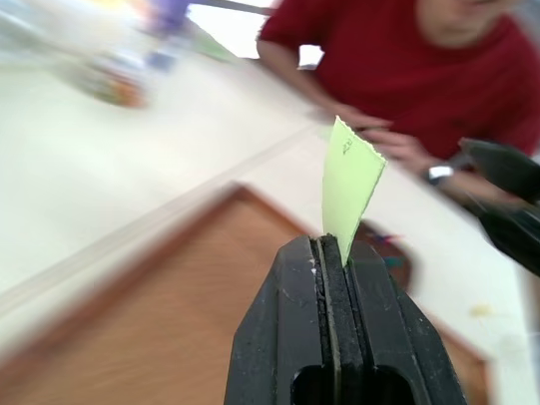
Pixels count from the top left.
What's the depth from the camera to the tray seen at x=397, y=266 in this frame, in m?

0.413 meters

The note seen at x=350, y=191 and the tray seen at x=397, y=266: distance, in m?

0.353 meters

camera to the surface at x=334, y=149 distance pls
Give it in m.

0.110 meters

